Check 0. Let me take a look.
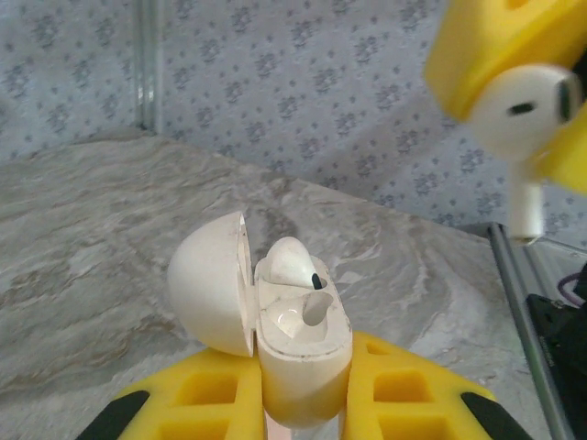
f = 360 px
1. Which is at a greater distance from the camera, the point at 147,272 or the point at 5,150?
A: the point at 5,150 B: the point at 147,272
A
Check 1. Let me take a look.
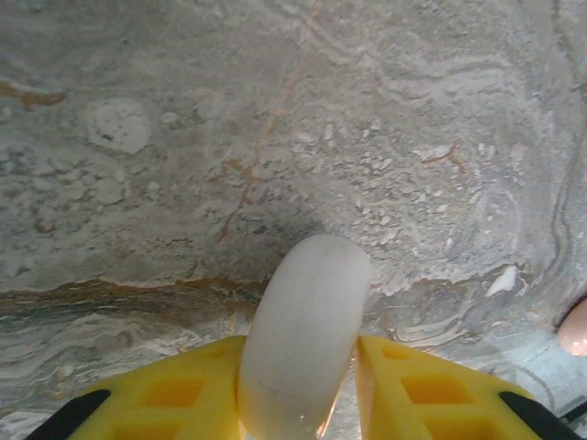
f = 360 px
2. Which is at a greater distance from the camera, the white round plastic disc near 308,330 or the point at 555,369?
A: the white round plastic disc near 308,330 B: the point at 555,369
B
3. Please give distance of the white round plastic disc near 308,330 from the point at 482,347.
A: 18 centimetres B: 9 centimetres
A
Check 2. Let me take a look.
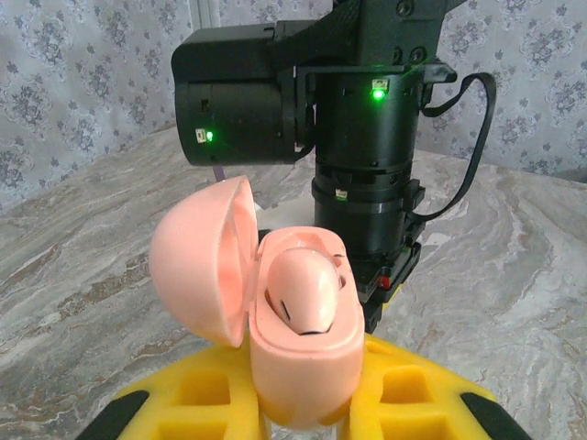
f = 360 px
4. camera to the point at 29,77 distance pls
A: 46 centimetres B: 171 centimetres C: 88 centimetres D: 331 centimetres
A
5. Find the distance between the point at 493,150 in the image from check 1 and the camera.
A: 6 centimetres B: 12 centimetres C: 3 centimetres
B
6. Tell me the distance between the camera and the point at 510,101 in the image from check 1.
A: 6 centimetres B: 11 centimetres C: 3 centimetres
B
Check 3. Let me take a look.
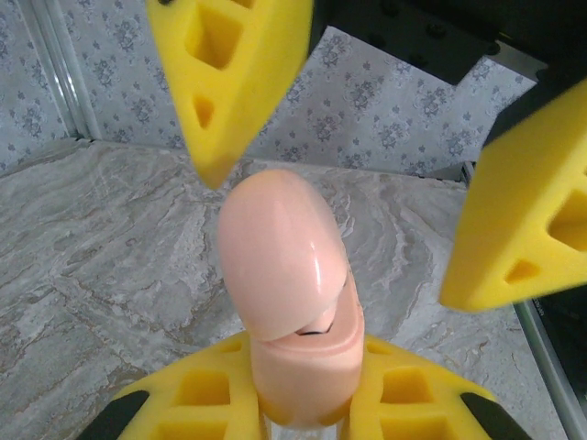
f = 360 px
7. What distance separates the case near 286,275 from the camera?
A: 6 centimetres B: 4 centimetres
A
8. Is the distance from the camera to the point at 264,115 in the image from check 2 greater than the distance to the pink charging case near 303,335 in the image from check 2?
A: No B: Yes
B
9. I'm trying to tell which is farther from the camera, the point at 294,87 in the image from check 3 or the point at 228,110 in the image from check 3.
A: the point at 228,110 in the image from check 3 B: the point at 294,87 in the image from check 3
B
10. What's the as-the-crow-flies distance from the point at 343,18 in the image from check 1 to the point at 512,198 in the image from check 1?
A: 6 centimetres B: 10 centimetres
B
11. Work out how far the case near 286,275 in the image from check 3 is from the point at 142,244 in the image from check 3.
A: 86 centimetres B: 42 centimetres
B
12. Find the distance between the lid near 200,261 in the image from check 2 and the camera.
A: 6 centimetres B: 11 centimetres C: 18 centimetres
A
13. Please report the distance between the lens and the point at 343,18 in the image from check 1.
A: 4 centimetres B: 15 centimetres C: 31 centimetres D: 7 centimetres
D
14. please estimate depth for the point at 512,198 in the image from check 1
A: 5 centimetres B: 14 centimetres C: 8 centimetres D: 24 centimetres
B
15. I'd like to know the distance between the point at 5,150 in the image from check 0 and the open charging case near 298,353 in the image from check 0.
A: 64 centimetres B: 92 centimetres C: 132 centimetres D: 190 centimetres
A
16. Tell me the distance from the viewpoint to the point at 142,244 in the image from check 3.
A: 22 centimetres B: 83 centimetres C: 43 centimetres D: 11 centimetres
C
